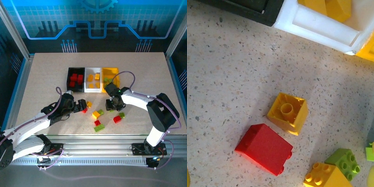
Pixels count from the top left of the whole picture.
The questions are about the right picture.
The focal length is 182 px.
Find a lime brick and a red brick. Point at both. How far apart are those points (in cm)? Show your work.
Lime brick: pixel (344, 163), depth ~ 21.6 cm
Red brick: pixel (264, 148), depth ~ 15.9 cm
Gap in the image plane ~ 9.7 cm
Depth gap = 21.6 - 15.9 = 5.7 cm
Distance = sqrt(gap in the image plane**2 + depth gap**2) = sqrt(9.7**2 + 5.7**2) = 11.3 cm
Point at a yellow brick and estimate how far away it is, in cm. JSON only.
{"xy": [287, 113], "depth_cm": 19.5}
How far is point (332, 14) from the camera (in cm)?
23.5
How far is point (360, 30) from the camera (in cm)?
22.3
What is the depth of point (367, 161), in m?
0.266
